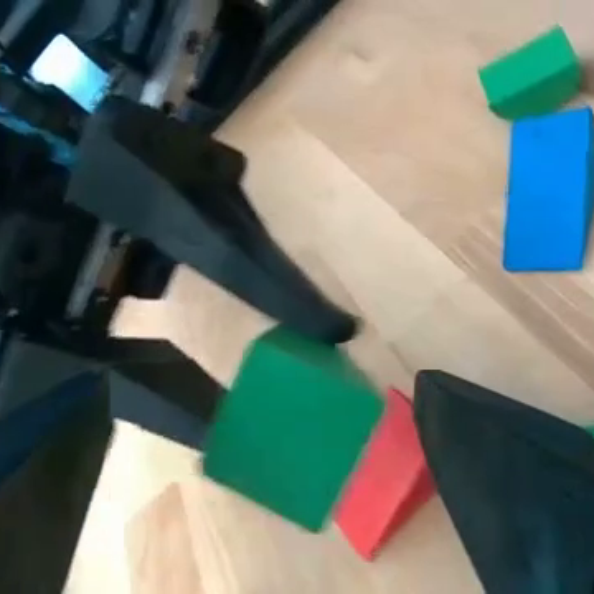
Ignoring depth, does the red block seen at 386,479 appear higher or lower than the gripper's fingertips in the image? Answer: Lower
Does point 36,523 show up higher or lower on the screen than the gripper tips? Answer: Lower
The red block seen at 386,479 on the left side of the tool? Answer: No
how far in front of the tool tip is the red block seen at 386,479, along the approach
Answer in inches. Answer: 2.8 in
